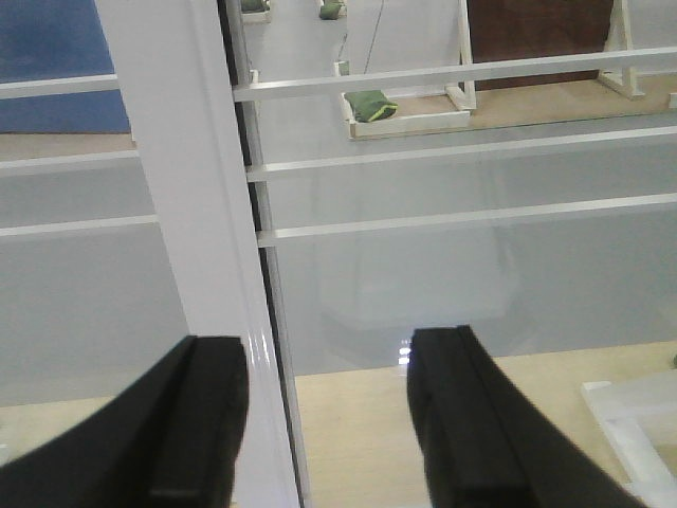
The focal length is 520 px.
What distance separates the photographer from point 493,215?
447 millimetres

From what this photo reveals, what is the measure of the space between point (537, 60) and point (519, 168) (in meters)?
0.084

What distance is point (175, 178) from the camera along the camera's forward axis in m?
0.415

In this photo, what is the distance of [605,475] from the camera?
74 mm

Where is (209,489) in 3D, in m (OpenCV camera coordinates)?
(-0.016, 0.036, 0.074)

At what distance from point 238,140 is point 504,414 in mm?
344

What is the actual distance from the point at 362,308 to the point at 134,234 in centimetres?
23.2

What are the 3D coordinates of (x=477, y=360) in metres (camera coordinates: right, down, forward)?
(0.029, 0.025, 0.099)

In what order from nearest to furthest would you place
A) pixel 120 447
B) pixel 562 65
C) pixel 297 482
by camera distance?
1. pixel 120 447
2. pixel 562 65
3. pixel 297 482

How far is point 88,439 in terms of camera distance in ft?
0.251

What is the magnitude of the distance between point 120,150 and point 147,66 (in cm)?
11.7

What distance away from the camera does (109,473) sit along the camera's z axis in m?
0.068

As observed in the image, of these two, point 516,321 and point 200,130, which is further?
point 516,321

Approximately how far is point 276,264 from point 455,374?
38.5cm

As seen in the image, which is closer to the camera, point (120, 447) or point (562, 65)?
point (120, 447)

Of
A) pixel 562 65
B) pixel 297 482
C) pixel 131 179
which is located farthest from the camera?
pixel 297 482

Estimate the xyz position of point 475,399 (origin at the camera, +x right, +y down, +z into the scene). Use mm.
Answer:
(25, 28, 88)

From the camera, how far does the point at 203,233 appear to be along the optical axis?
0.439m

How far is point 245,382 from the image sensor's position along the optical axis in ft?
0.355

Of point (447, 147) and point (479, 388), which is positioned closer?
point (479, 388)

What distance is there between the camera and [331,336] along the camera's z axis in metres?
0.529

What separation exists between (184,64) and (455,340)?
0.324 metres

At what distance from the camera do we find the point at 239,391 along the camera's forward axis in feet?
0.324
